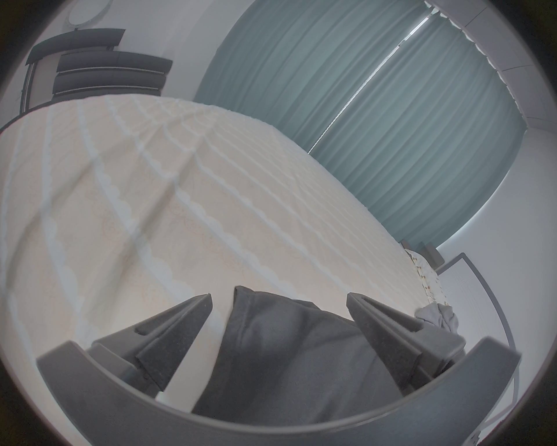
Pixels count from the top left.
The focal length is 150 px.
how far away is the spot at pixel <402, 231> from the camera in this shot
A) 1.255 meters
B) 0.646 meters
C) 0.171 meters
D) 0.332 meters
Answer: A
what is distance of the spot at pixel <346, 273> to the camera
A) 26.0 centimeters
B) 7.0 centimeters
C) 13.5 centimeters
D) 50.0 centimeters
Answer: A
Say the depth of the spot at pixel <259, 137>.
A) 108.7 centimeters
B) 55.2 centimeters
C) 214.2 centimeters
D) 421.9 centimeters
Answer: B
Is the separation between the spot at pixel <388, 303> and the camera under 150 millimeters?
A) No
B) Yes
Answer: A
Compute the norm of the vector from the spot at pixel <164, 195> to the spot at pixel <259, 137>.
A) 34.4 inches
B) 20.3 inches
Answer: B
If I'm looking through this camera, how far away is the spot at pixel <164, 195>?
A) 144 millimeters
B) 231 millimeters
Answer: A
